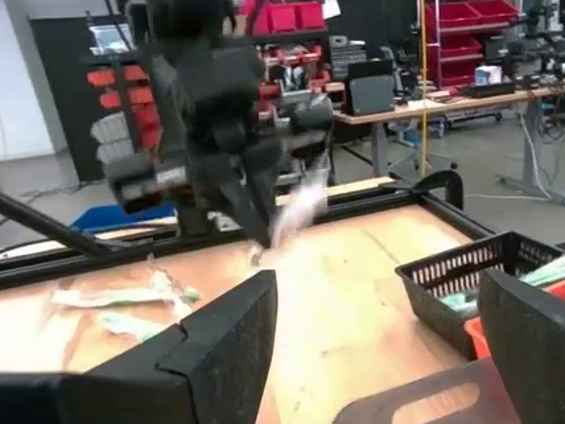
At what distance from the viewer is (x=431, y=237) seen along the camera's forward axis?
58.1 cm

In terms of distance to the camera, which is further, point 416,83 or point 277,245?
point 416,83

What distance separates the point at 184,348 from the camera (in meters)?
0.07

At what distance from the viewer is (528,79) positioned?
2.47 m

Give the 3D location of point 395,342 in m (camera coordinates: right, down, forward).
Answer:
(0.105, 0.122, 0.387)

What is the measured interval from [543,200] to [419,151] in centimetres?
131.1

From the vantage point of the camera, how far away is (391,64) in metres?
2.17

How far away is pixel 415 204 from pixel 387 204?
0.05m

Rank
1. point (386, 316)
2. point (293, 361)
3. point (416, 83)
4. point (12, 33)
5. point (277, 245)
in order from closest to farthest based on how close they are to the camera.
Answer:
point (277, 245), point (293, 361), point (386, 316), point (416, 83), point (12, 33)

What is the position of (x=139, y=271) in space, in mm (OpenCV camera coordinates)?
(-197, 83, 624)

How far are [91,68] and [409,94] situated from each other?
184.7cm

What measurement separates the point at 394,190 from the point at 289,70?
5.281 feet

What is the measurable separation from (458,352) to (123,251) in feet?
1.61

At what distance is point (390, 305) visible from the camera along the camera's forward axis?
0.44 meters

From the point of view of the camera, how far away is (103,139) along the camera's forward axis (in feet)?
8.60

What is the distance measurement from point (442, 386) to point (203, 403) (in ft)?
0.68

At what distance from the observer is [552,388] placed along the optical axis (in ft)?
0.23

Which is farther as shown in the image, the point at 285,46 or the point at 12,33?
the point at 12,33

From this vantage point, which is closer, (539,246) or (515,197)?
(539,246)

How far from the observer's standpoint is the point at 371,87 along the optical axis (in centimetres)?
218.8

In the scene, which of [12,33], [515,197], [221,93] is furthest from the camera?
[12,33]

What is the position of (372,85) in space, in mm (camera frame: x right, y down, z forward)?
(474, -660, 2185)

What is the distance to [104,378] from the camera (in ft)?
0.14
